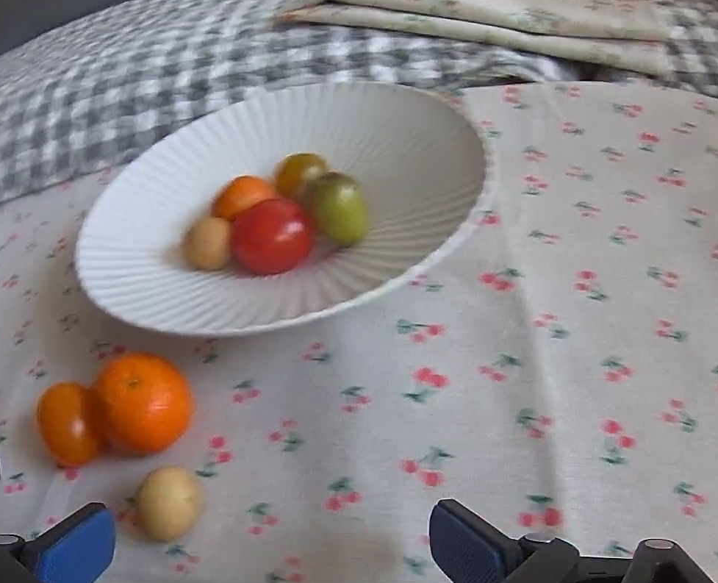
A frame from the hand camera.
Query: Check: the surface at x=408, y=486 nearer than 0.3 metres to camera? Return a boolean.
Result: true
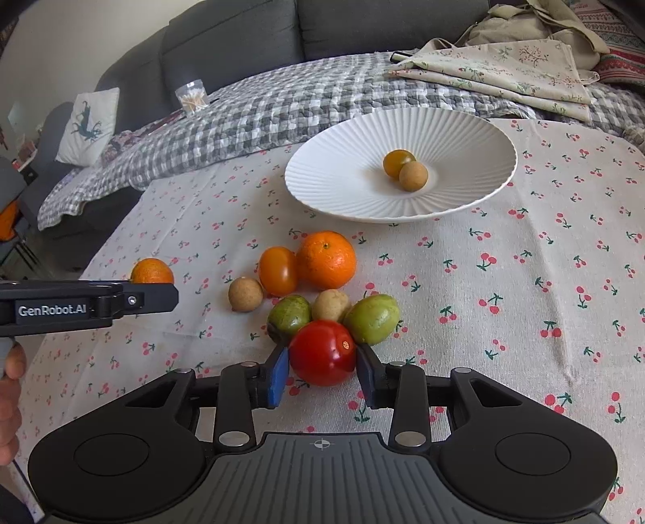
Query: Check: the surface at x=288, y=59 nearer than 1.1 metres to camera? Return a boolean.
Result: true
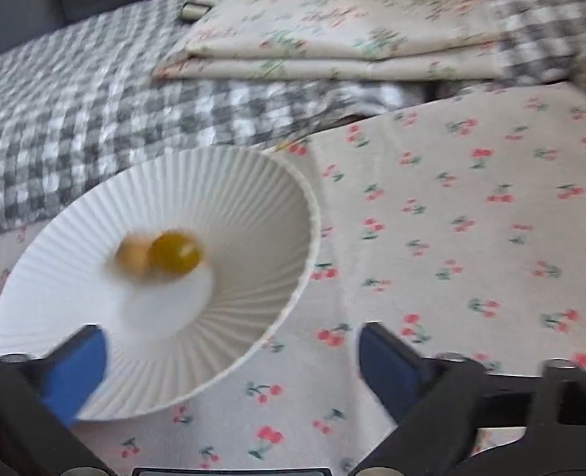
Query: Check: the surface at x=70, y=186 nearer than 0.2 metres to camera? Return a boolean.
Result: false
